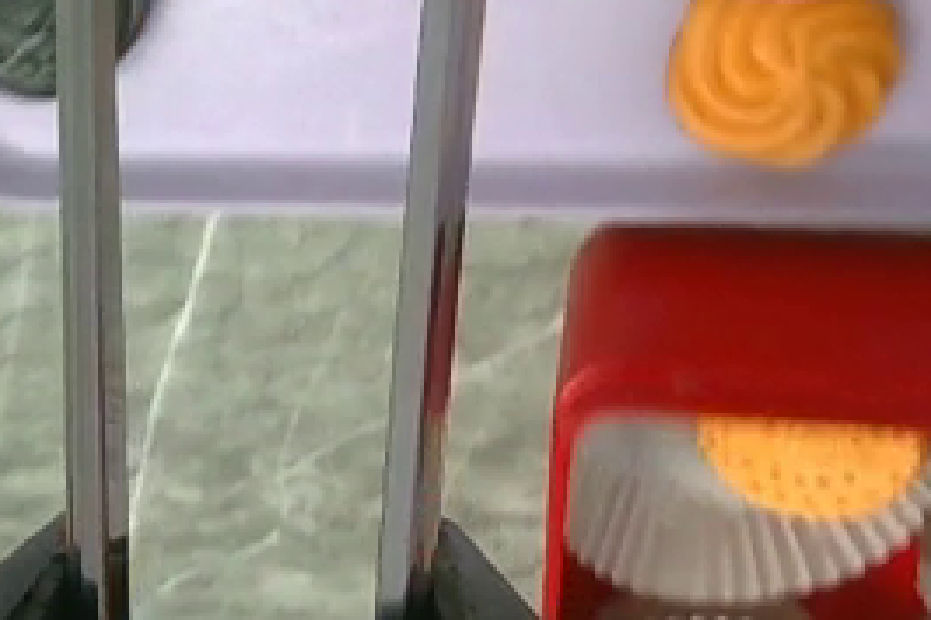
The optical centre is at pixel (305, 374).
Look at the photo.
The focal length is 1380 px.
Q1. Estimate the camera-relative 3D coordinates of the orange cookie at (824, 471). Units: metres. Axes: x right, y down, z forward.
A1. 0.110, 0.020, 0.289

Q2. position of the orange swirl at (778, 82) wrt camera, x right, y down, z forward, units metres?
A2. 0.087, -0.053, 0.250

